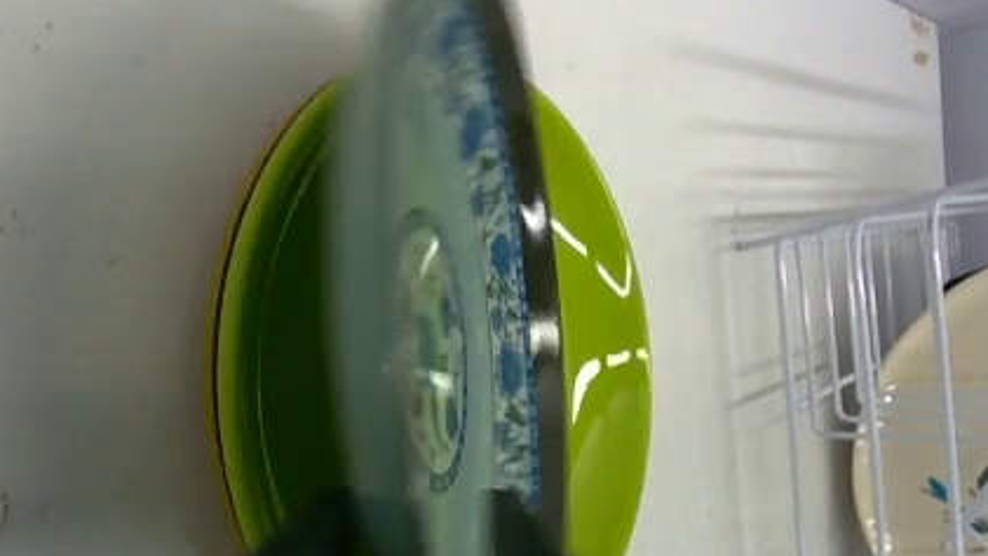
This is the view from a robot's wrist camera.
Input: How far forward must the end effector still travel before its fingertips draw even with the teal plate at pixel column 444, row 322 in cm? Return JSON.
Output: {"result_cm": 1.7}
Input: does the gripper's pointing line pass within 5 cm of the teal plate at pixel column 444, row 322
Return JSON.
Output: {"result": true}
